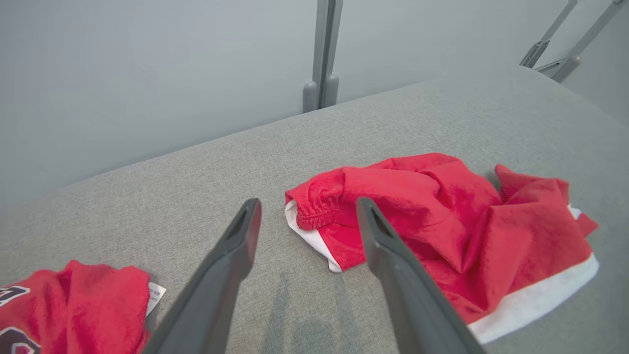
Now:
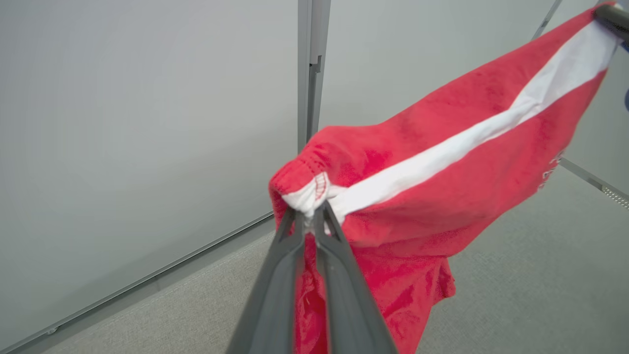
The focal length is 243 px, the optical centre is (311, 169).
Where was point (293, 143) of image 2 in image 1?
[313, 49]
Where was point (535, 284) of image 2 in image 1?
[550, 169]
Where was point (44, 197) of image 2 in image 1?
[81, 52]
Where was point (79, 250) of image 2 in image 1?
[110, 123]
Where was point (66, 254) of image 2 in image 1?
[98, 125]
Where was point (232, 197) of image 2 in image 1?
[251, 101]
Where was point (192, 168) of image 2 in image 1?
[214, 53]
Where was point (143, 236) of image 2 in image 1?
[167, 123]
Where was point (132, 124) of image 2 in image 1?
out of view
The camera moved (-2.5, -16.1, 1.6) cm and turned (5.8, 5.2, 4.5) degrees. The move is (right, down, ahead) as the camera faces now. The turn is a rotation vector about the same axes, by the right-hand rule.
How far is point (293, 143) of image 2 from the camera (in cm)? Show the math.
Same point in image 1: (313, 49)
Lens distortion: small
Without the rotation = (313, 49) rotated by (-5.8, -5.2, -4.5) degrees = (283, 79)
Parallax in y = 79 − 143 = -64 px
Pixels from centre = 79 − 169 = -90 px
Depth = (focal length × move down − pixels from centre × move ahead) / parallax = (243 × (-16.1) − (-90) × 1.6) / (-64) = (-3912.3 − (-144)) / (-64) = -3768.3 / (-64) = 58.9 cm
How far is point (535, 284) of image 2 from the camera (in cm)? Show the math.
Same point in image 1: (550, 169)
Lens distortion: too large to triangulate
Depth by eye ≈ 34.2 cm
